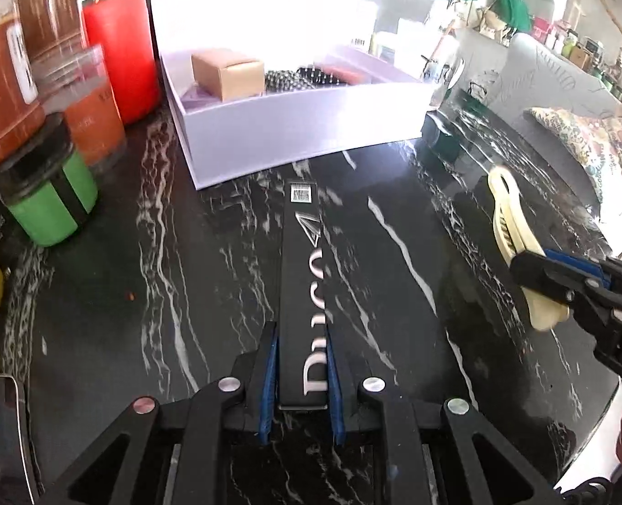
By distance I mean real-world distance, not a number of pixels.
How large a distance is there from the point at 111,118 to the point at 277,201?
0.17m

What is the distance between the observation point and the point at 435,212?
19.2 centimetres

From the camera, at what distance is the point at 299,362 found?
3.82 inches

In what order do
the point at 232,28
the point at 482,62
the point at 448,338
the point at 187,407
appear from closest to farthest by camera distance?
the point at 187,407
the point at 448,338
the point at 232,28
the point at 482,62

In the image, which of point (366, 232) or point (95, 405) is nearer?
point (95, 405)

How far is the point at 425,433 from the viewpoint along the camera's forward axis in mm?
63

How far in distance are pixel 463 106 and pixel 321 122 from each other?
0.32 m

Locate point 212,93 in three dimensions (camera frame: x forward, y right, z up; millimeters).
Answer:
(231, -95, 158)

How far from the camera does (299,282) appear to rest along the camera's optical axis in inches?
4.62

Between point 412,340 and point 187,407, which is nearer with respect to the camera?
point 187,407

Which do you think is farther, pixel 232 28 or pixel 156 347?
pixel 232 28

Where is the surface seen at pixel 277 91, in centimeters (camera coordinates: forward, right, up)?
(26.7, -3.4, 17.5)

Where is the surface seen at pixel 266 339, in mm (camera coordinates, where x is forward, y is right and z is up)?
(102, -17, -33)

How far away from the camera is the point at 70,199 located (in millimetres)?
134

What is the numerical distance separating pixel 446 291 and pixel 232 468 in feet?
0.48

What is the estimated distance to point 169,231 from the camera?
160 mm

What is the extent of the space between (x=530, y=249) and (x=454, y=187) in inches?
4.63

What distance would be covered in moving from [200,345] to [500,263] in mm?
201

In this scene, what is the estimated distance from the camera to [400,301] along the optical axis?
0.15 metres

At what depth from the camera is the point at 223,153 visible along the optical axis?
6.82 inches

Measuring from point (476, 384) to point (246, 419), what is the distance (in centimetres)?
12.2

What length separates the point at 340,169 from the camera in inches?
8.24

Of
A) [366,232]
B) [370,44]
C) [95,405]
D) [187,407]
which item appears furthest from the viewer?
[370,44]
